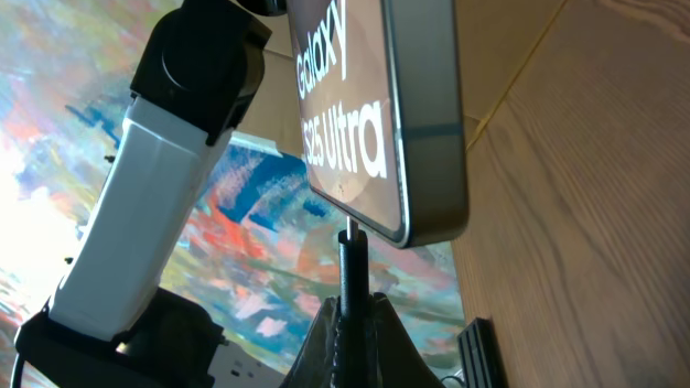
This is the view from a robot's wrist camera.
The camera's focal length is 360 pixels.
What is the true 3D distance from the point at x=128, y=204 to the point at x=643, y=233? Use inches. It comes to 16.8 inches.
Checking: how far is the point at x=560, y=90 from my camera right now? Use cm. Estimated at 50.2 centimeters.
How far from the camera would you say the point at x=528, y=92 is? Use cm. Approximately 58.2 centimeters.
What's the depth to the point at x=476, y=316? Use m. I'd estimate 0.551 meters.
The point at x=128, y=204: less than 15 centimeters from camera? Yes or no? no
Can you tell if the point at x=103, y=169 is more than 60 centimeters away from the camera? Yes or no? yes
